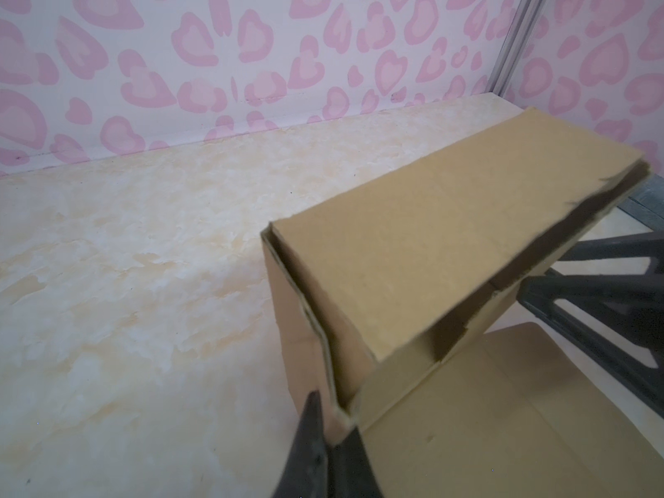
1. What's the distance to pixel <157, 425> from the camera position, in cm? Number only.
20.7
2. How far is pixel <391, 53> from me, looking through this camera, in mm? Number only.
536
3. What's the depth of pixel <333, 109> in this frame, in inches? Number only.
22.0
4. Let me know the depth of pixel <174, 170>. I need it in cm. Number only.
40.9
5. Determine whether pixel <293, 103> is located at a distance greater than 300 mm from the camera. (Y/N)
Y.
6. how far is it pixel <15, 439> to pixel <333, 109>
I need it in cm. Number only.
58.2
